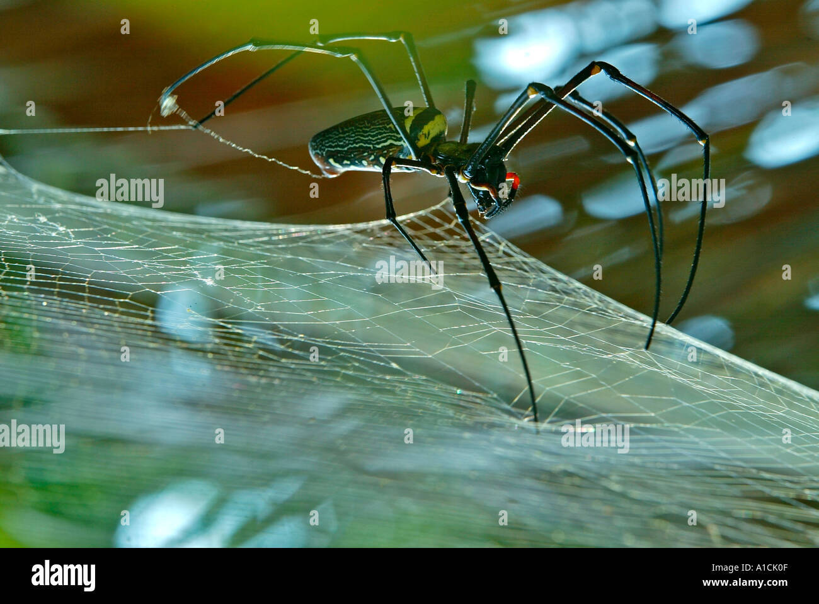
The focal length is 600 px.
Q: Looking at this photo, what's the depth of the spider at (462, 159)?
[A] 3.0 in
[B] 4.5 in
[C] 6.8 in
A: B
